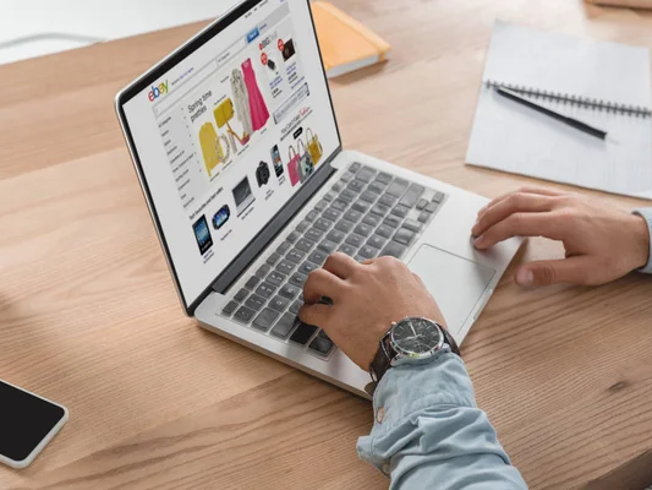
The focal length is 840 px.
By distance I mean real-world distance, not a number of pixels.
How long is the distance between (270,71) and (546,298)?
0.42 m

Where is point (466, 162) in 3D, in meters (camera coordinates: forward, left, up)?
(1.19, -0.20, 0.12)

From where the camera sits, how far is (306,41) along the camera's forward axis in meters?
1.04

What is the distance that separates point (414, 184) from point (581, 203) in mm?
211

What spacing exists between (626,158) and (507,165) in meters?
0.18

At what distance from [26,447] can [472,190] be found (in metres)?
0.66

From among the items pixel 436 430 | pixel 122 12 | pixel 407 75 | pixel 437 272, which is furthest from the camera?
pixel 122 12

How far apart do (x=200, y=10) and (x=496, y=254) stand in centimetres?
122

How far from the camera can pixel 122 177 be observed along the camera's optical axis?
1.11m

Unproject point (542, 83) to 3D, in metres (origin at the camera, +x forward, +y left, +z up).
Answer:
(1.35, -0.35, 0.26)

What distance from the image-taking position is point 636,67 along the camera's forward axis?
4.62ft

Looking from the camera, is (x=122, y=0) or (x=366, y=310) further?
(x=122, y=0)

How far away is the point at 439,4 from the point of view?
1549 mm

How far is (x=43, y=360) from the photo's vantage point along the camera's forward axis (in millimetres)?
871

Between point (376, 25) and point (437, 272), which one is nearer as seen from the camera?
point (437, 272)

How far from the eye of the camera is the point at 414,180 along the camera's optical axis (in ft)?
3.65

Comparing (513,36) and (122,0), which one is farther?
(122,0)

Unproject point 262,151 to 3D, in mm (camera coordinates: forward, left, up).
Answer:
(985, 75, 110)

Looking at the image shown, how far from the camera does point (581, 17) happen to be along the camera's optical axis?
5.06 feet

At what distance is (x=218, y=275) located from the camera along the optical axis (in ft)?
3.05

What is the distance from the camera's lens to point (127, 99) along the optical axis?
2.59 ft

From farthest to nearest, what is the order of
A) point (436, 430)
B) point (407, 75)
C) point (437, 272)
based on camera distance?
point (407, 75) → point (437, 272) → point (436, 430)

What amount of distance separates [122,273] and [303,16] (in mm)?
380
